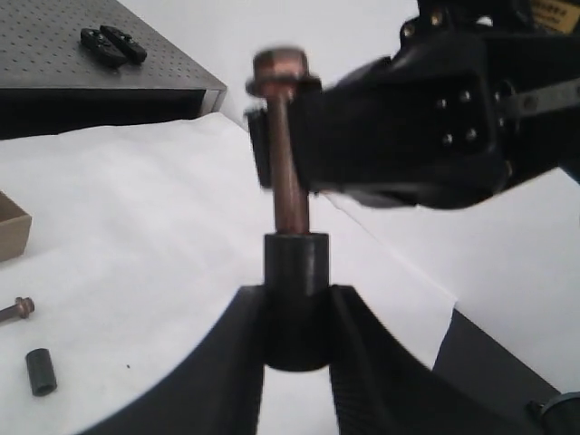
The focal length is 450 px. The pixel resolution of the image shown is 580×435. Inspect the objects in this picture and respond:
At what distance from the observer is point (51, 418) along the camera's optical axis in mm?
357

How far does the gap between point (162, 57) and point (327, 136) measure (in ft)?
2.917

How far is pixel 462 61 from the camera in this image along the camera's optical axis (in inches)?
5.14

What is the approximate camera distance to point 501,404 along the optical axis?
63.6 cm

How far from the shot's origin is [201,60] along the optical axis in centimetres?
99.1

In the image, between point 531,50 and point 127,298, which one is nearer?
point 531,50

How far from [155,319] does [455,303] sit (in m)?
0.551

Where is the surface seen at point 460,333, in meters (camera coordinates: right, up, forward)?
(0.277, -0.220, 0.735)

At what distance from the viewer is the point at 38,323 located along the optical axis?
414 mm

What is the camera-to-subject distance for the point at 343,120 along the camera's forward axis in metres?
0.132

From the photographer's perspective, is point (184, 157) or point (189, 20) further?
point (189, 20)

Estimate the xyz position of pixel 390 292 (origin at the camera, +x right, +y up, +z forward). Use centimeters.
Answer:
(16.2, -15.4, 73.1)

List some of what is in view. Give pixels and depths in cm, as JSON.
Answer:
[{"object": "upright bolt", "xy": [288, 187], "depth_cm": 12.3}, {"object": "gripped sleeve", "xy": [295, 266], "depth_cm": 11.2}]

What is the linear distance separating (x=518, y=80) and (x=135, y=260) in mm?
479

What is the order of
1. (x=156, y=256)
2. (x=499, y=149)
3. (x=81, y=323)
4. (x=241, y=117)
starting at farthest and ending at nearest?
(x=241, y=117)
(x=156, y=256)
(x=81, y=323)
(x=499, y=149)

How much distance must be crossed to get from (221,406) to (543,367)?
2.774 feet

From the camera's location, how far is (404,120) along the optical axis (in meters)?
0.135

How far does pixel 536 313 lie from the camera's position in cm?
73.7
